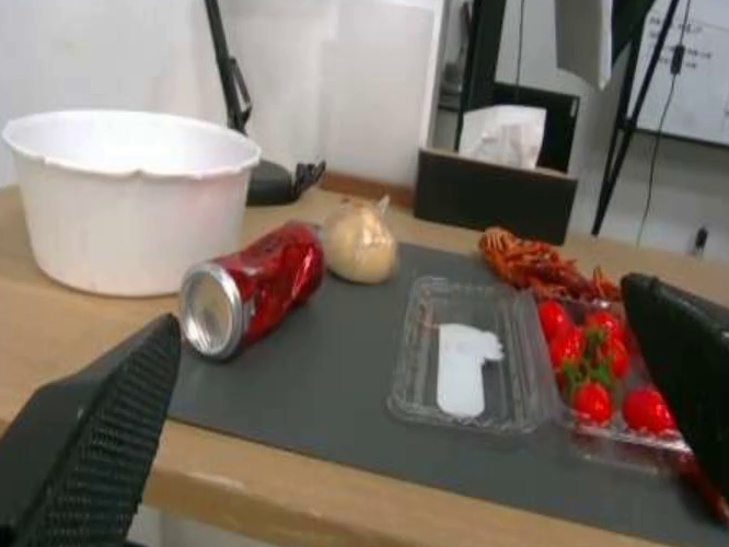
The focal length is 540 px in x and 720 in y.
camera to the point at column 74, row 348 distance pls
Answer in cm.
about 38.8 centimeters
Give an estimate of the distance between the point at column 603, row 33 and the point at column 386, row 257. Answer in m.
about 0.958 meters
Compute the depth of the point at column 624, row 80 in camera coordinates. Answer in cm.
about 229.6 centimeters
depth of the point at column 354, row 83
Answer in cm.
about 84.2 centimeters
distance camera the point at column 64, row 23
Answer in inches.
about 37.4 inches
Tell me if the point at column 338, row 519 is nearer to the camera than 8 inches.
no
